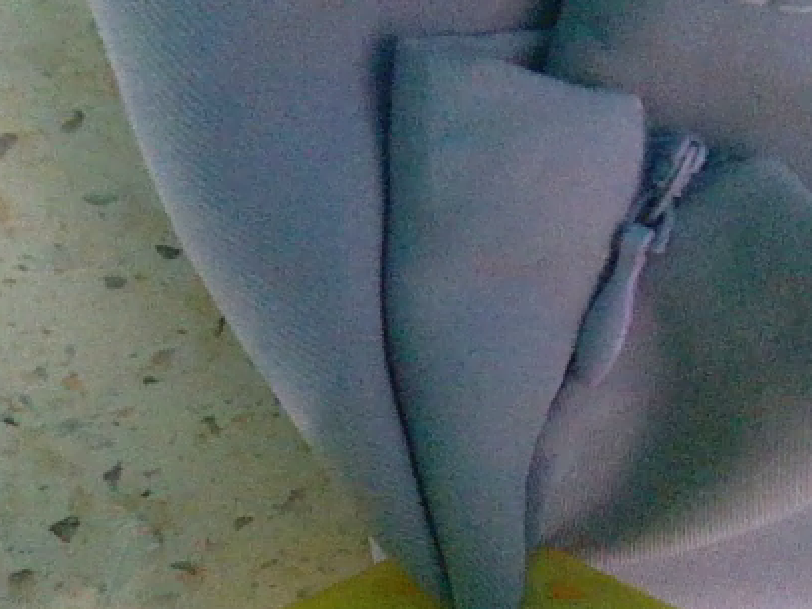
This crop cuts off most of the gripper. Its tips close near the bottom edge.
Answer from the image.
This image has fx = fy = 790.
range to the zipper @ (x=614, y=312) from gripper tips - 38 mm
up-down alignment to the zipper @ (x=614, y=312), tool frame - 34 mm up
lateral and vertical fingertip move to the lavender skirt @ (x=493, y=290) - 1 mm right; 39 mm up
